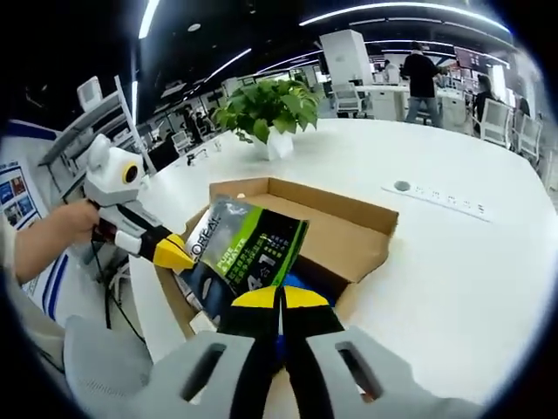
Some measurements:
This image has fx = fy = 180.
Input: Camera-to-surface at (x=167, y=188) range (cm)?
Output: Roughly 84.8 cm.
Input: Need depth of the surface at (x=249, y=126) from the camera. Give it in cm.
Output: Roughly 55.0 cm.
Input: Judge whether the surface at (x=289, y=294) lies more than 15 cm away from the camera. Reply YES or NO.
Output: NO.
